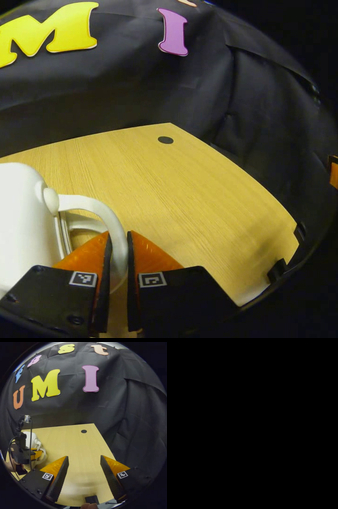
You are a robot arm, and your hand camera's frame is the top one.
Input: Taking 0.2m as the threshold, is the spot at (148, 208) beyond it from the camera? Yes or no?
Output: yes
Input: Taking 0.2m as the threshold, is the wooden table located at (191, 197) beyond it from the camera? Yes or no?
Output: yes
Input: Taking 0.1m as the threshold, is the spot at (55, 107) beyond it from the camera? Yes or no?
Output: yes
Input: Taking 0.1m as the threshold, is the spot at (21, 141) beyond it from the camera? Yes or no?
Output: yes
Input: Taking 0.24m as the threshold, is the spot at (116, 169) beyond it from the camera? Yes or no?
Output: yes
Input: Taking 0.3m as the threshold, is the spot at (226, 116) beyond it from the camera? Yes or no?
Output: yes
